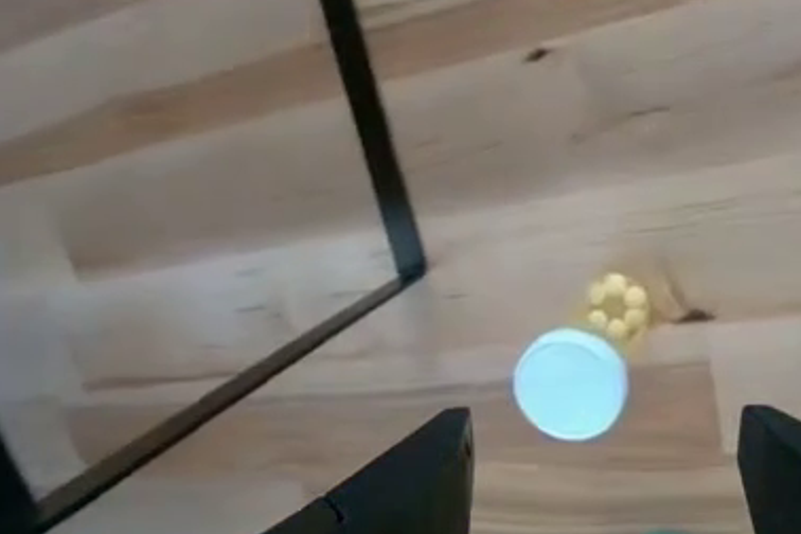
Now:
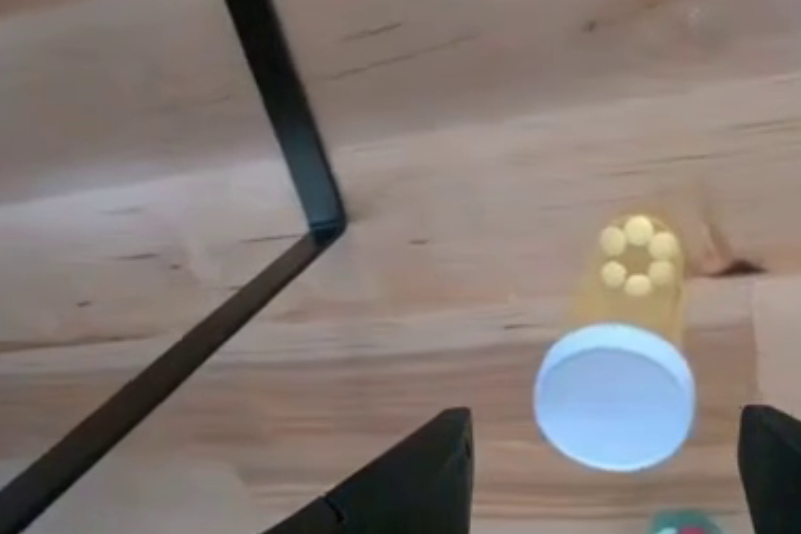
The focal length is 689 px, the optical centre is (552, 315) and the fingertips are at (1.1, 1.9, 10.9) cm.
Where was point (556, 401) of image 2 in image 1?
[531, 383]
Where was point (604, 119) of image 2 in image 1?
[589, 202]
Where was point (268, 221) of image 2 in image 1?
[351, 279]
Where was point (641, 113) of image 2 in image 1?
[614, 197]
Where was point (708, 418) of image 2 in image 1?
[684, 444]
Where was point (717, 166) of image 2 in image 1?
[672, 236]
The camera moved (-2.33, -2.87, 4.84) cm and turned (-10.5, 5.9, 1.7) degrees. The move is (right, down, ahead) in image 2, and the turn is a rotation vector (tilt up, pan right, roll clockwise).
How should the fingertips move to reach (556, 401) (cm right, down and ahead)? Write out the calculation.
Same point in image 1: (531, 383)
Lens distortion: small
Without the rotation = (531, 383) rotated by (10.5, -5.9, -1.7) degrees = (460, 258)
Disparity in y = 258 − 401 = -143 px
Pixels from centre = 258 − 315 = -57 px
Depth = (focal length × move down − pixels from centre × move ahead) / disparity = (689 × (-2.87) − (-57) × 4.84) / (-143) = (-1977.43 − (-275.88)) / (-143) = -1701.55 / (-143) = 11.9 cm
Right of the camera = (x − centre x) × depth / focal length = (556 − 552) × 11.9 / 689 = 0.1 cm
Down from the camera = (y − centre y) × depth / focal length = (401 − 315) × 11.9 / 689 = 1.5 cm
From the fingertips = (right, down, depth) − fingertips = (0.1, 1.5, 11.9) − (1.1, 1.9, 10.9) = (-1.0, -0.4, 1.0) cm
Between the fingers? maybe
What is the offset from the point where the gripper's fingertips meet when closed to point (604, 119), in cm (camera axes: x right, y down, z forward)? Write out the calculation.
Same point in image 1: (589, 202)
Lens distortion: small
Without the rotation = (589, 202) rotated by (10.5, -5.9, -1.7) degrees = (512, 67)
Disparity in x = 512 − 604 = -92 px
Pixels from centre = 512 − 552 = -40 px
Depth = (focal length × move right − pixels from centre × move ahead) / disparity = (689 × (-2.33) − (-40) × 4.84) / (-92) = (-1605.37 − (-193.6)) / (-92) = -1411.77 / (-92) = 15.3 cm
Right of the camera = (x − centre x) × depth / focal length = (604 − 552) × 15.3 / 689 = 1.2 cm
Down from the camera = (y − centre y) × depth / focal length = (119 − 315) × 15.3 / 689 = -4.4 cm
From the fingertips = (right, down, depth) − fingertips = (1.2, -4.4, 15.3) − (1.1, 1.9, 10.9) = (0.1, -6.3, 4.4) cm
Between the fingers? no
